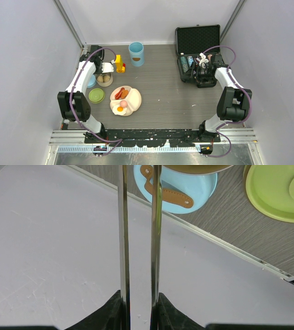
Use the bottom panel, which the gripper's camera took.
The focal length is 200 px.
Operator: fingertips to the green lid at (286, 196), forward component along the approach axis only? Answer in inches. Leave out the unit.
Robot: 4.2
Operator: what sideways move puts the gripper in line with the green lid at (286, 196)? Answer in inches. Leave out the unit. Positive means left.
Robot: -6.0
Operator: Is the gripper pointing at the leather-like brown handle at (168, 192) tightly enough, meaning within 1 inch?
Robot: No
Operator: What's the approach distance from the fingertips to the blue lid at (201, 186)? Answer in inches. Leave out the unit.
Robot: 5.5
